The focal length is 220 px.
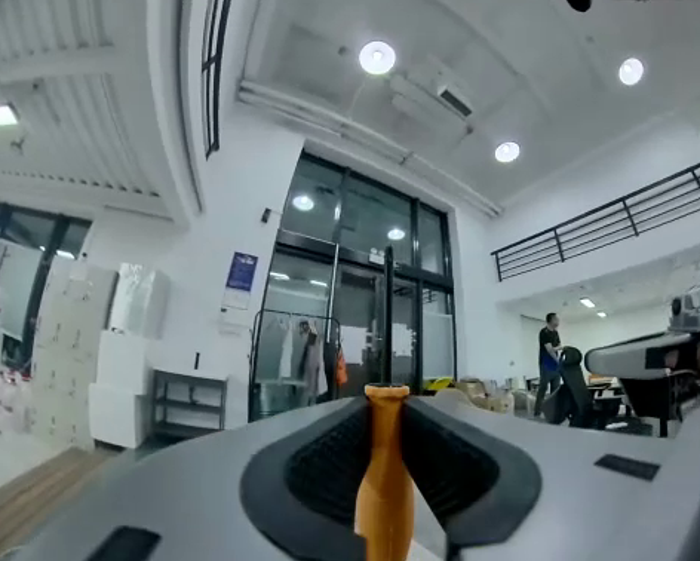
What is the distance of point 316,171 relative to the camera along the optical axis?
12.629 ft

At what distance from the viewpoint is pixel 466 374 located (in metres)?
3.560

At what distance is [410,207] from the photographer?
4631 millimetres

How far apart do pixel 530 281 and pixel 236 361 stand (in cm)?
535.5

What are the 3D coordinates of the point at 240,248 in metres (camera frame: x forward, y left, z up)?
(2.673, 1.345, 0.393)

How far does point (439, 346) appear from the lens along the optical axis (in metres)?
3.867

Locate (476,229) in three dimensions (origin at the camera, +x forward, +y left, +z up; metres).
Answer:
(4.889, -3.088, 1.304)

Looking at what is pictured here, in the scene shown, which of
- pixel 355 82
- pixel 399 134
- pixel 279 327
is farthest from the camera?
pixel 399 134

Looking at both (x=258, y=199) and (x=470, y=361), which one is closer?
(x=258, y=199)

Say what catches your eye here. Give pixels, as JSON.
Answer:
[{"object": "screwdriver", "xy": [386, 480]}]

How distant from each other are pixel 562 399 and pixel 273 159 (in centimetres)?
450.4

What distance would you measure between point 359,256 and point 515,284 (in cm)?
357.8

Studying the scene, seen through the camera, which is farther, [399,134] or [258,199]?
[399,134]

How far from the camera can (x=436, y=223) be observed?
4902 millimetres

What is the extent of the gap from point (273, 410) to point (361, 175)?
4215 millimetres

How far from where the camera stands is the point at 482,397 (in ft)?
9.278

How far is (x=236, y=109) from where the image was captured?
3126mm

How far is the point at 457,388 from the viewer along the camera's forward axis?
3229 mm
